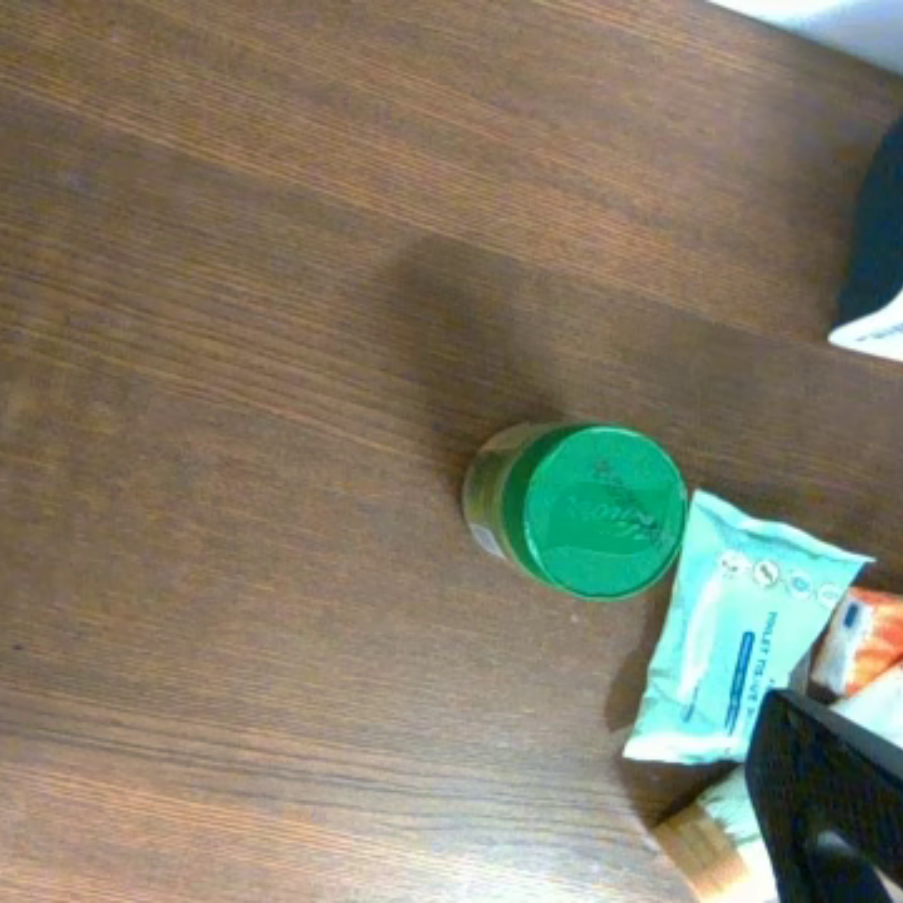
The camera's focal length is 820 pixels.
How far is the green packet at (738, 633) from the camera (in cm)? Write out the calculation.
Real size ≈ 12.2 cm
Edges: (687, 762), (783, 524)
Size in the image = √((783 − 687)² + (762 − 524)²) = 257 px
Depth = focal length × real size ÷ size in the image = 820 × 12.2 ÷ 257 = 38.9 cm
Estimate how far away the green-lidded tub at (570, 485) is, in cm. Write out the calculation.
Real size ≈ 6.4 cm
Edges: (575, 425), (575, 593)
Size in the image = 593 − 425 = 168 px
Depth = focal length × real size ÷ size in the image = 820 × 6.4 ÷ 168 = 31.2 cm
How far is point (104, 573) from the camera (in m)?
0.36
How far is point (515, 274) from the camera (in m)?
0.39
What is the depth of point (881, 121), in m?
0.41
